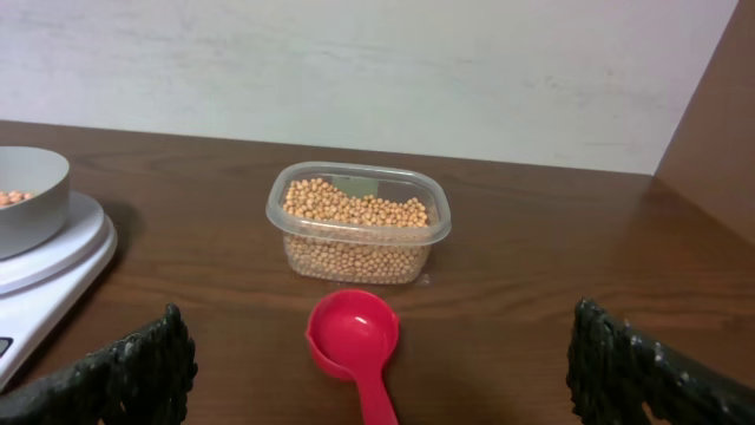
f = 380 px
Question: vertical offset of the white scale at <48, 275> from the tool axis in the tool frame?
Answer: The gripper's vertical error to the white scale at <48, 275>, expressed in its own frame, is 0.091m down.

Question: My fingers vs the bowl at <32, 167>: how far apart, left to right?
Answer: To be in line with the bowl at <32, 167>, the fingertips should slide 0.294m to the left.

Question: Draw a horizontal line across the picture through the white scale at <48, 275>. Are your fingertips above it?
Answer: No.

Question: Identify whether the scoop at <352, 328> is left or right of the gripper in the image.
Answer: The side of the gripper that the scoop at <352, 328> is on is the left.

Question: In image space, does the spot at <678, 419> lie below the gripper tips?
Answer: Yes.

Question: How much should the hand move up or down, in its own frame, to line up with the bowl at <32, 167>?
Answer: The gripper's vertical error to the bowl at <32, 167>, expressed in its own frame, is 0.030m down.

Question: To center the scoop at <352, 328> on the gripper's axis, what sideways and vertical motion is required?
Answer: In the end effector's frame, pointing the fingers straight at the scoop at <352, 328> calls for a shift of 0.017m to the left and 0.129m down.

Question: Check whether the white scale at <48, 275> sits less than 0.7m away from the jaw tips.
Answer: yes

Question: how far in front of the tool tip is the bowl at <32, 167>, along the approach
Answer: The along-axis distance from the fingertips to the bowl at <32, 167> works out to 0.237m.

